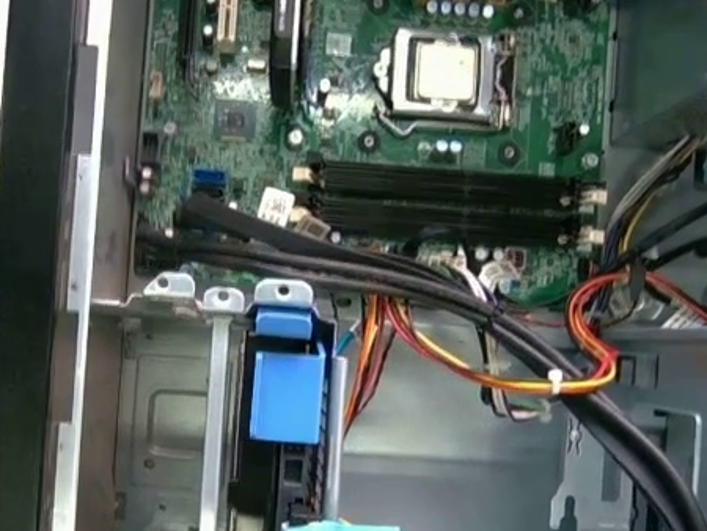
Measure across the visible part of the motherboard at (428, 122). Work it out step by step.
Real size ≈ 24.7 cm
Endpoints: (143, 111), (606, 130)
Size in the image = √((606 − 143)² + (130 − 111)²) = 463 px
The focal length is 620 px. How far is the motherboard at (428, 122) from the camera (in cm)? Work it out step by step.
Distance from the camera = focal length × real size / size in the image = 620 × 24.7 / 463 = 33.1 cm
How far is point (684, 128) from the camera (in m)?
0.308
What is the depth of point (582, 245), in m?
0.326
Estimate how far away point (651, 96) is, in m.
0.304
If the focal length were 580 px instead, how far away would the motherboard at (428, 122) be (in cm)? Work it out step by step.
Distance from the camera = focal length × real size / size in the image = 580 × 24.7 / 463 = 30.9 cm
